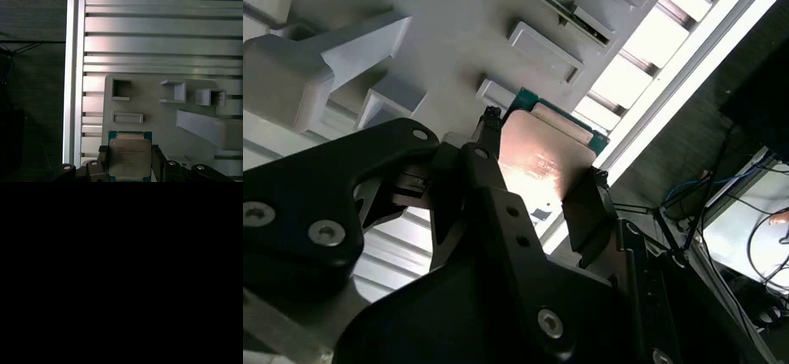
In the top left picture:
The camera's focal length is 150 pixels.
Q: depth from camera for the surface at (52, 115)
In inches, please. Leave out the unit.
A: 44.8
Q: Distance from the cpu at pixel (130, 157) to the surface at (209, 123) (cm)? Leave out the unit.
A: 10.3
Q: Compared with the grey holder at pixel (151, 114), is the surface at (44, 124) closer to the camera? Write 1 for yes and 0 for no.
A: 0
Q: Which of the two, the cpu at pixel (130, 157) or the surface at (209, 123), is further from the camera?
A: surface at (209, 123)
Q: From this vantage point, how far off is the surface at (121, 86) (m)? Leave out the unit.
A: 0.292
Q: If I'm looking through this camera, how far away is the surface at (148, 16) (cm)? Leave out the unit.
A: 30.5
